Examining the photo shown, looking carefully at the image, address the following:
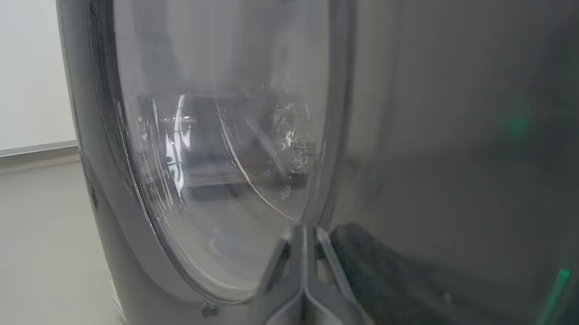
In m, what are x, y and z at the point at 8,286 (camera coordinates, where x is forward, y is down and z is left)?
(0.584, 0.207, 0.474)

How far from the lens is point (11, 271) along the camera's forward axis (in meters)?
0.614

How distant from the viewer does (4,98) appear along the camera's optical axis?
0.941 m

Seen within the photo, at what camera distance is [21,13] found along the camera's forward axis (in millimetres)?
911

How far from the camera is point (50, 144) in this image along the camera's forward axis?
3.422ft

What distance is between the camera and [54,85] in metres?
1.004

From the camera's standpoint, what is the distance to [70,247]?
705 mm

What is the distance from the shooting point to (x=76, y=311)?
562 mm

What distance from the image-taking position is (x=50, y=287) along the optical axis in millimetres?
600

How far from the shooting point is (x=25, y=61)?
3.099 ft
